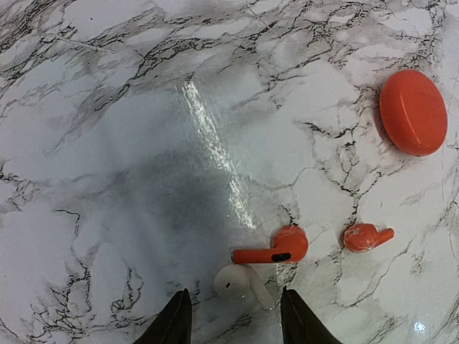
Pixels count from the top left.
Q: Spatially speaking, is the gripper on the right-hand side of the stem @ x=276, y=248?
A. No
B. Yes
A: A
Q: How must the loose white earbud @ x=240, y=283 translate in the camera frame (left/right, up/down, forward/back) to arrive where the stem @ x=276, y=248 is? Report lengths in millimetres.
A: 15 millimetres right, 17 millimetres up, 2 millimetres back.
